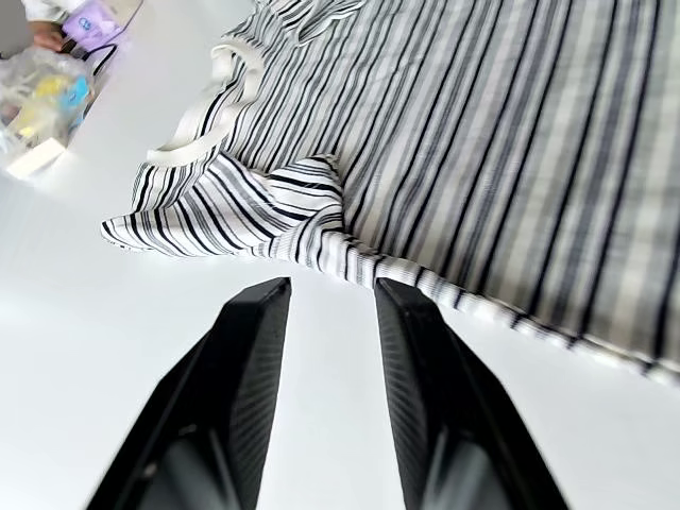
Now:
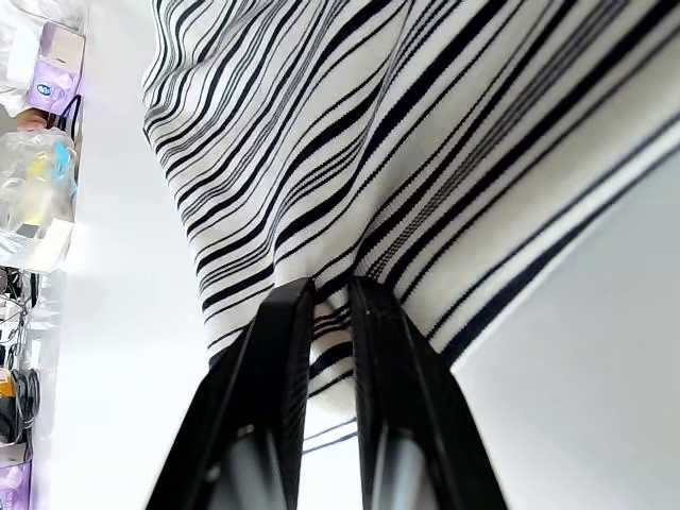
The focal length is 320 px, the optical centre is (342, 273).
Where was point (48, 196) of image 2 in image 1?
[52, 116]
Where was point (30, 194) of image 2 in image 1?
[39, 109]
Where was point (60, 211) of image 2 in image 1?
[57, 134]
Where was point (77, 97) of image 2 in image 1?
[113, 44]
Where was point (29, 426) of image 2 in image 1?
out of view
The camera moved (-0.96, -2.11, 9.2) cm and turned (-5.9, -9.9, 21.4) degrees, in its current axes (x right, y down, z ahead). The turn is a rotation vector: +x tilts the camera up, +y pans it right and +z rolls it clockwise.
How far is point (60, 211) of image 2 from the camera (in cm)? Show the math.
Same point in image 1: (57, 134)
Lens distortion: small
Without the rotation = (57, 134) rotated by (5.9, 9.9, -21.4) degrees = (104, 210)
Shift in x = 104 - 60 = 44 px
Pixels from centre = 104 - 342 = -238 px
Depth = (focal length * move right - pixels from centre * move ahead) / shift = (320 * (-0.96) - (-238) * 9.2) / 44 = (-307.2 - (-2189.6)) / 44 = 1882.4 / 44 = 42.8 cm
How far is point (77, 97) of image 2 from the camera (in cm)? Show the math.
Same point in image 1: (113, 44)
Lens distortion: small
Without the rotation = (113, 44) rotated by (5.9, 9.9, -21.4) degrees = (110, 110)
Shift in x = 110 - 77 = 33 px
Pixels from centre = 110 - 342 = -232 px
Depth = (focal length * move right - pixels from centre * move ahead) / shift = (320 * (-0.96) - (-232) * 9.2) / 33 = (-307.2 - (-2134.4)) / 33 = 1827.2 / 33 = 55.4 cm
